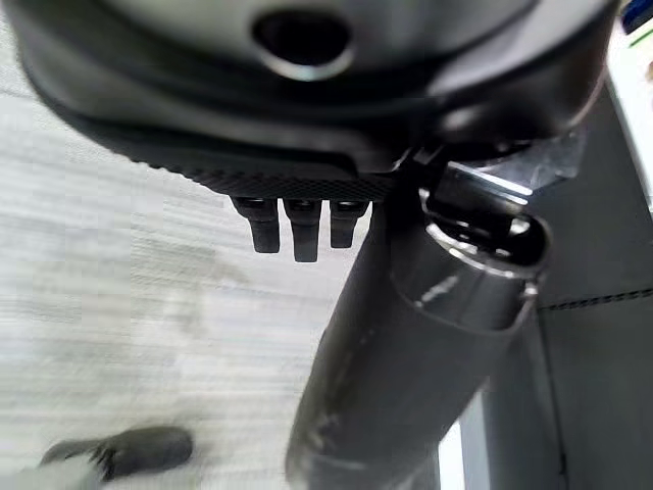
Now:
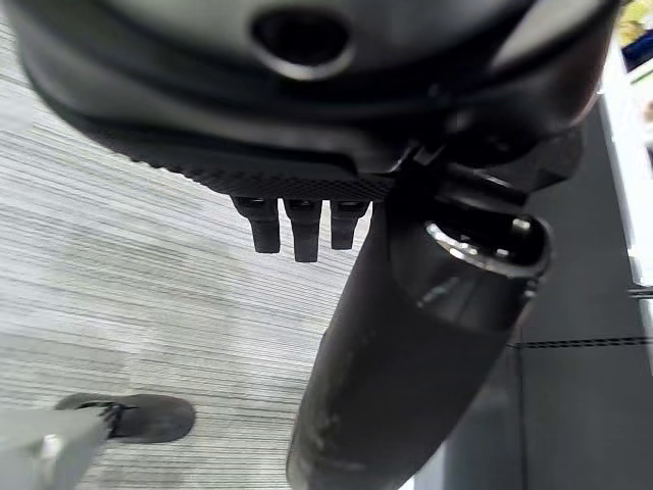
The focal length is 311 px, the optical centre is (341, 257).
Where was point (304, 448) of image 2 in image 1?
on the gripper
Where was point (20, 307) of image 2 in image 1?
[92, 309]
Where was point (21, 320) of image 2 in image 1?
[94, 319]
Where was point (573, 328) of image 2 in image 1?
[606, 277]
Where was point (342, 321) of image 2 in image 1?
on the gripper
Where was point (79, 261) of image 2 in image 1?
[135, 263]
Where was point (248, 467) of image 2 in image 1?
hidden
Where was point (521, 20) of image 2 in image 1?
on the gripper
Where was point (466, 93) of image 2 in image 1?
on the gripper
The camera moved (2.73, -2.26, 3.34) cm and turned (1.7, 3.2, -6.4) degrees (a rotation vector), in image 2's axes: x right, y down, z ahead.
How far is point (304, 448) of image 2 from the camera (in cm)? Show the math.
Match in image 1: it moves with the camera, so can't triangulate
Estimated depth ≈ 9.1 cm
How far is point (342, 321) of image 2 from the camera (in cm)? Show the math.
Match in image 1: it moves with the camera, so can't triangulate
Estimated depth ≈ 7.8 cm
